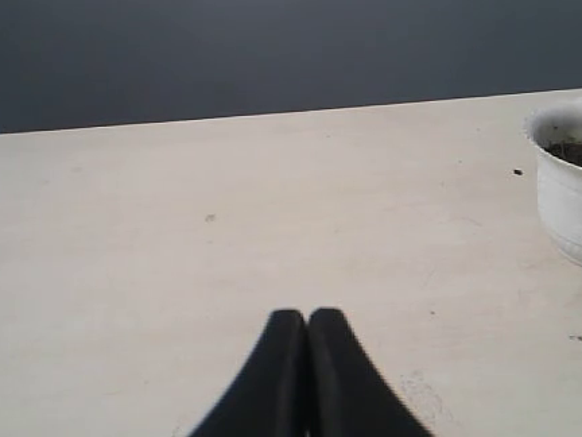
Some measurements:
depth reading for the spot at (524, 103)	707 millimeters
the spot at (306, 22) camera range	959 millimeters
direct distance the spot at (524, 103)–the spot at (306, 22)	377 millimeters
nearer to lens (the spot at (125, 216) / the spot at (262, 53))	the spot at (125, 216)
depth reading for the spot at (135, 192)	584 millimeters
